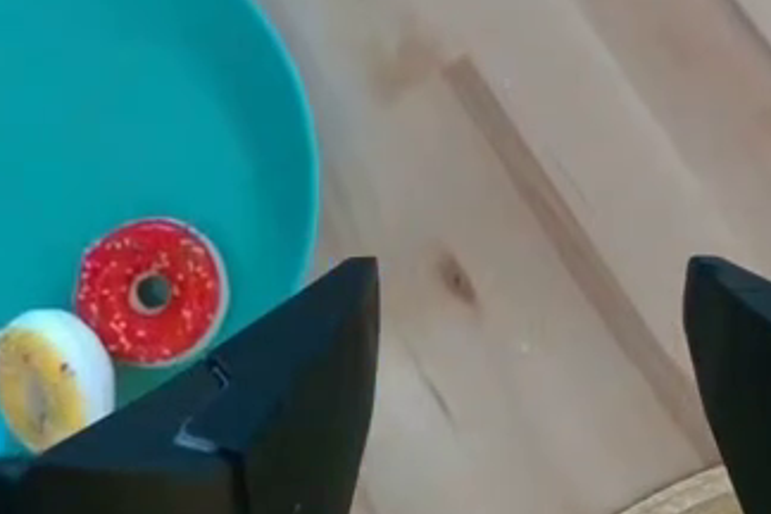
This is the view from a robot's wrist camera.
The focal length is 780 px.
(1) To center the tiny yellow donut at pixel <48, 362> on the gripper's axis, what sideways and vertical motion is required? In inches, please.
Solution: 5.6 inches to the left, then 3.3 inches down
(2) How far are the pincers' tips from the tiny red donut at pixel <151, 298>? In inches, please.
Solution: about 7.6 inches
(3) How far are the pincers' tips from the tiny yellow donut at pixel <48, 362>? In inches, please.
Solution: about 7.8 inches
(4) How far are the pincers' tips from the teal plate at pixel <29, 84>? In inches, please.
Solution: about 9.8 inches
